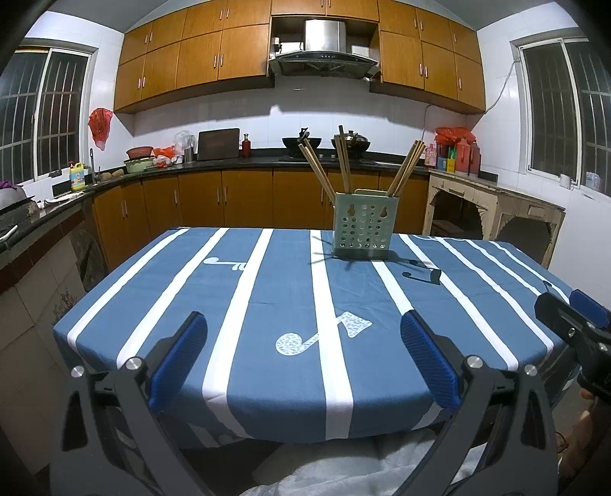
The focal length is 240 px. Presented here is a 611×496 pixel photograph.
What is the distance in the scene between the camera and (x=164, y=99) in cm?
160.0

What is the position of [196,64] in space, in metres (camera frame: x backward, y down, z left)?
(-1.340, -1.537, 0.903)

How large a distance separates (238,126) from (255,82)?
1.552 ft

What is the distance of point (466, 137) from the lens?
163.2 centimetres

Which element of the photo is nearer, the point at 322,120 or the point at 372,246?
the point at 372,246

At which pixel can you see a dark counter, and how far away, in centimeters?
(229, 161), 167.7 centimeters

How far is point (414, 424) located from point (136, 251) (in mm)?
2042

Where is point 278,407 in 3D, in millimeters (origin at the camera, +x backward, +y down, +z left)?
(-199, 162, 27)

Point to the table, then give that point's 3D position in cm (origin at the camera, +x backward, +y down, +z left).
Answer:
(267,290), at (-38.2, 6.9, 6.1)

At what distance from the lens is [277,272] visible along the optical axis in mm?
440

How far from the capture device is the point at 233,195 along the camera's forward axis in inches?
63.63

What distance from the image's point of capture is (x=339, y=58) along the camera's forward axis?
1311 millimetres

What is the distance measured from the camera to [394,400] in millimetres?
201

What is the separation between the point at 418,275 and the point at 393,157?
6.263 feet

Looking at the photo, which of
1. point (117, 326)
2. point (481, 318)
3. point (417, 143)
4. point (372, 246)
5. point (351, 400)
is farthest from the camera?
point (372, 246)

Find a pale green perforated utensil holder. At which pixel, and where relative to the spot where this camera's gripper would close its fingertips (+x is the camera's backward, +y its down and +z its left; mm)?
(365,225), offset (-342, -83, -125)

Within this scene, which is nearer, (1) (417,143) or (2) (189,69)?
(1) (417,143)

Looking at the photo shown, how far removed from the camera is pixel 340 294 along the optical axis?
378 millimetres

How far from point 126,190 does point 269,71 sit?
1.454m

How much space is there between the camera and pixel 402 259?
1.656 ft
